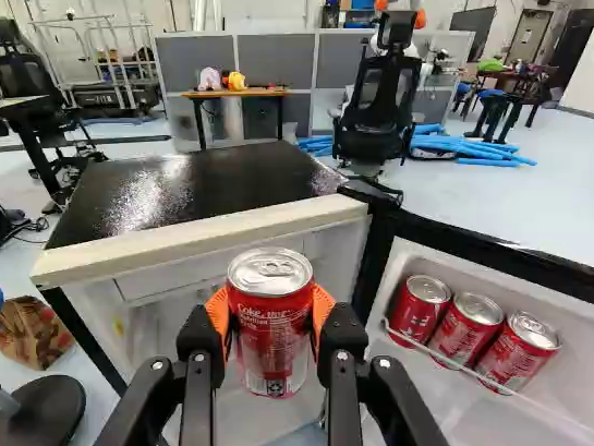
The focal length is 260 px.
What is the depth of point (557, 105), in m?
5.546
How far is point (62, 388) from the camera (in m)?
0.863
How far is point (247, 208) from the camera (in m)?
0.386
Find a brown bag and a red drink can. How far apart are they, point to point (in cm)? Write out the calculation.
Brown bag: at (29, 333), depth ≈ 94.9 cm
Red drink can: at (269, 278), depth ≈ 17.0 cm
Offset across the image ≈ 93.6 cm
Depth offset = 94.9 − 17.0 = 77.9 cm
Total distance = √(offset across the image² + depth offset²) = √(93.6² + 77.9²) = 121.8 cm
